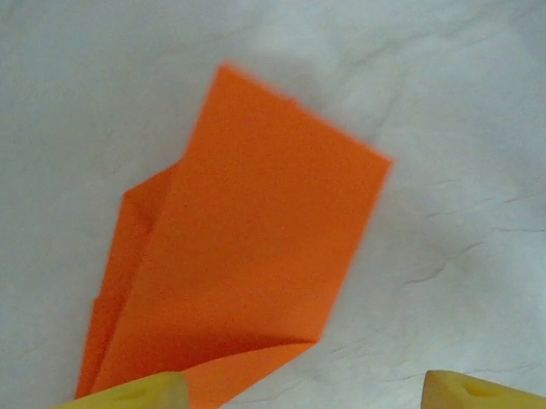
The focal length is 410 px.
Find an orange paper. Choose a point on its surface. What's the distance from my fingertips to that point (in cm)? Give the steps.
Where the fingertips would meet: at (304, 393), depth ≈ 9.3 cm
Orange paper: at (234, 245), depth ≈ 18.2 cm
Forward = object depth − fingertip depth = 18.2 − 9.3 = 8.9 cm
Right of the fingertips ≈ -3.0 cm
Down from the fingertips ≈ -3.2 cm
Distance = √(forward² + right² + down²) = √(8.9² + (-3.0)² + (-3.2)²) = 9.9 cm
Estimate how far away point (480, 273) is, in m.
0.234
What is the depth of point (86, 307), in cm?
17.7
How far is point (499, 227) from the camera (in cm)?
24.0
